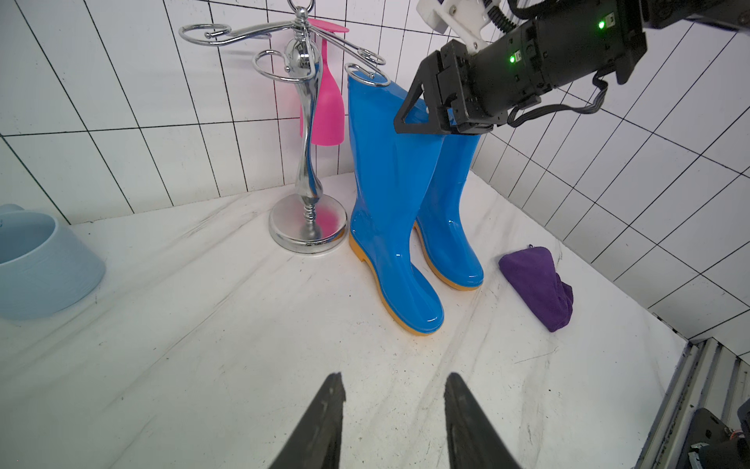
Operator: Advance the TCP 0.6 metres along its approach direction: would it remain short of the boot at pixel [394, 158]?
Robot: no
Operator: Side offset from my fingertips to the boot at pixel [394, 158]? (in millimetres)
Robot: That's 14 millimetres to the right.
